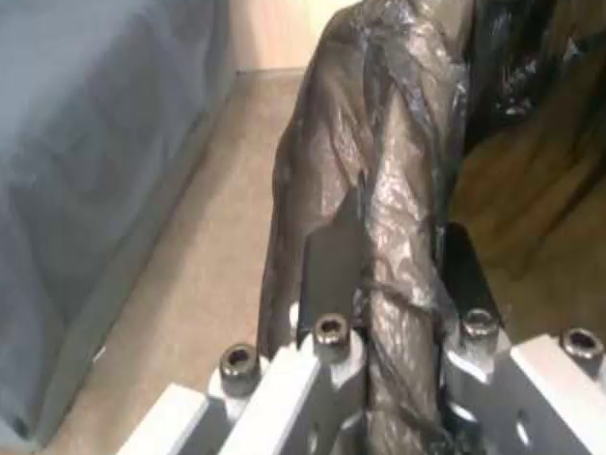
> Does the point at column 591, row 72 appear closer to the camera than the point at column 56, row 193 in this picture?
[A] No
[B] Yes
[B]
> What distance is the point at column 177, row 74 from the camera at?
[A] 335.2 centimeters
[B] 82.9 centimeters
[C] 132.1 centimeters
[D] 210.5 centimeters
[B]
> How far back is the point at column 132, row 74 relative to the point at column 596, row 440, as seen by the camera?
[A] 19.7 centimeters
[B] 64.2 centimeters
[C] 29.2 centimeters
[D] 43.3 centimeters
[B]
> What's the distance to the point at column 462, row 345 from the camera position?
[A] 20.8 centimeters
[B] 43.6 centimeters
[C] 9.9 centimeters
[C]
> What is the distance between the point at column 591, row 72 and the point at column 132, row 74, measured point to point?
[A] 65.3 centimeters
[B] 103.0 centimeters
[A]
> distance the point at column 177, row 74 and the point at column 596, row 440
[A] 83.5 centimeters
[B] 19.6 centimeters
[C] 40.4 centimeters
[A]
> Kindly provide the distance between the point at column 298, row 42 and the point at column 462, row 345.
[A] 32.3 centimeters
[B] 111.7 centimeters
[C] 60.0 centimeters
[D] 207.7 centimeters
[B]
